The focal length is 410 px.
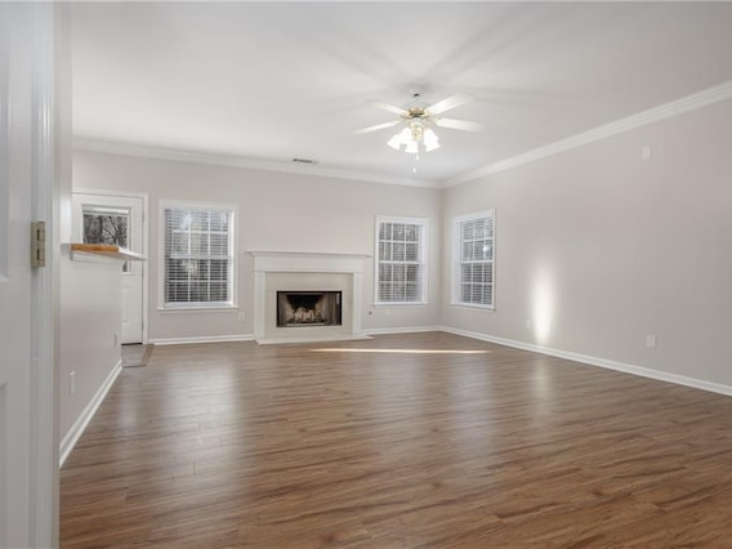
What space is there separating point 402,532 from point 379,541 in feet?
0.37

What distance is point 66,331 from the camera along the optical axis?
225 cm

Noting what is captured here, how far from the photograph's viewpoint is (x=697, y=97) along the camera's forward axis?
3.92m

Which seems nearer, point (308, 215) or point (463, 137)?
point (463, 137)

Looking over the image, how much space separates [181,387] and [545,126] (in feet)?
15.5

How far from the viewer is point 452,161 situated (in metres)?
6.24

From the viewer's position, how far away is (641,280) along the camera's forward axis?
14.6 feet

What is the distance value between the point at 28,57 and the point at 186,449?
2.13 m

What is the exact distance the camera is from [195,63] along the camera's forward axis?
330 centimetres

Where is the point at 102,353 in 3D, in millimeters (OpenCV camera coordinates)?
(-2150, 645, 3296)

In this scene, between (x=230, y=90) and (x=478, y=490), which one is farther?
(x=230, y=90)

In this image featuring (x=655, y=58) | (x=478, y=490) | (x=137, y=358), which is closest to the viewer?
(x=478, y=490)

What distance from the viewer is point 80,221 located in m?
5.30

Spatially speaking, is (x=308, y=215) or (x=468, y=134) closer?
(x=468, y=134)

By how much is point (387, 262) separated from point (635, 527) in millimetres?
5727

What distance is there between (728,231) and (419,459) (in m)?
3.53

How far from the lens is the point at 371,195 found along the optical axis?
23.3 ft

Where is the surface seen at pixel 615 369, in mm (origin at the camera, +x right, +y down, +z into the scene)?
(2738, 1041, 4629)

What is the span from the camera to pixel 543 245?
5602 mm

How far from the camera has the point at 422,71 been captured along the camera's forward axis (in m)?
3.45

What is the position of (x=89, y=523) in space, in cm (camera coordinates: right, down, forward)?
(-113, 102, 165)

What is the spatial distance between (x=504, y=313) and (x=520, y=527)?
474cm

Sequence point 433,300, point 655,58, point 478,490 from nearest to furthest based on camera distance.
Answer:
point 478,490 → point 655,58 → point 433,300
